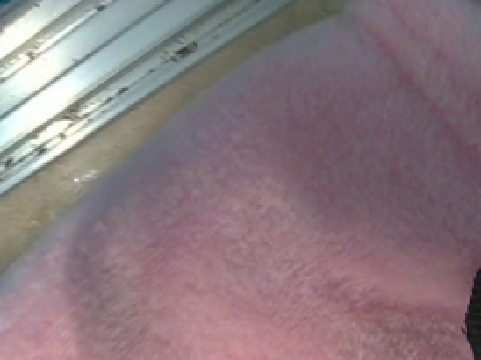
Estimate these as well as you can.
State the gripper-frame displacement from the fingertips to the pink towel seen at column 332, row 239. 20 mm to the right; 4 mm up; 12 mm forward
